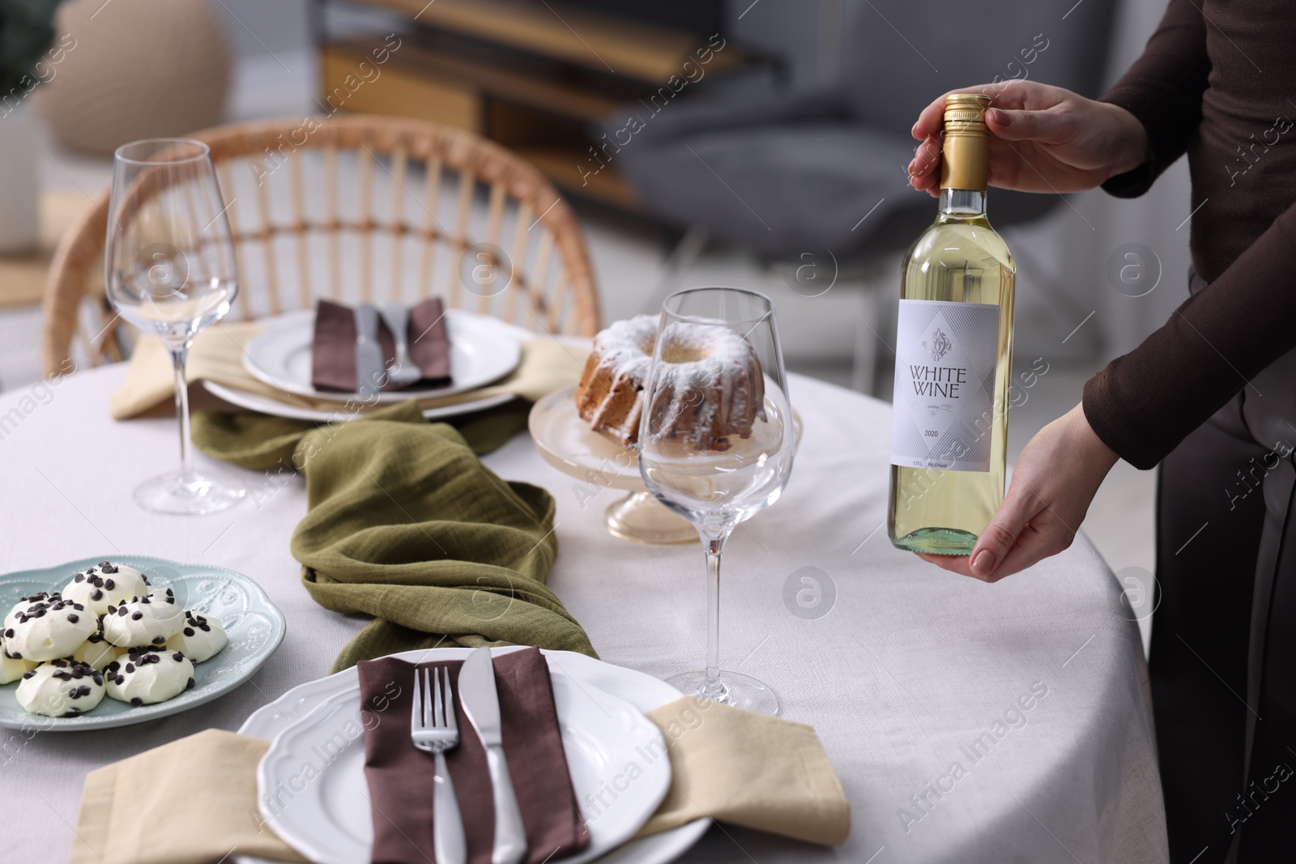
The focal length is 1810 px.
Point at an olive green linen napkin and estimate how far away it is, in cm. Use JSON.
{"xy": [411, 530], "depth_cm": 124.6}
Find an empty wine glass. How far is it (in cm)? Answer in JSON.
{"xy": [717, 440], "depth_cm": 105.7}
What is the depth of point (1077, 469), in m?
1.204
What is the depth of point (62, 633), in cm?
109.2
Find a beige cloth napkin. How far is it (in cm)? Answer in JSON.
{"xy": [228, 372], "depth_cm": 150.5}
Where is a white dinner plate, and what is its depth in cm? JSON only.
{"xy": [340, 414], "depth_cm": 146.7}
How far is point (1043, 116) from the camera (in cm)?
132.6
